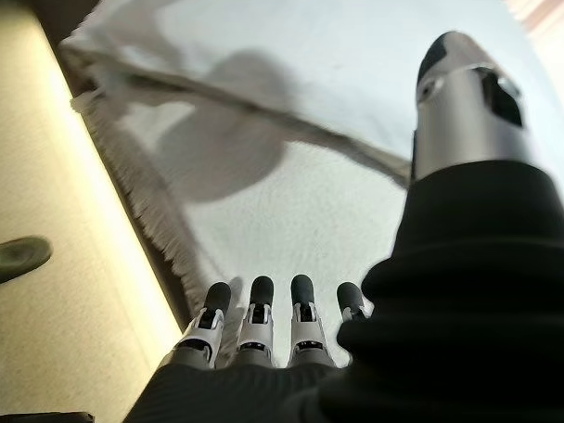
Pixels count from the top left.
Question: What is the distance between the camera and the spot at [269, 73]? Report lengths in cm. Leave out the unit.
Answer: 33.2

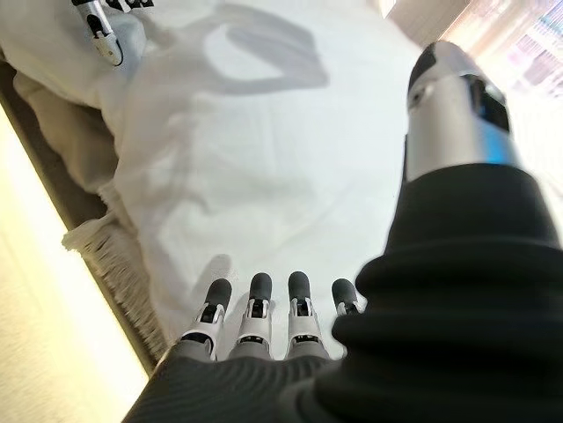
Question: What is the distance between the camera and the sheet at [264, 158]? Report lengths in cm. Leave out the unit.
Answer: 23.0

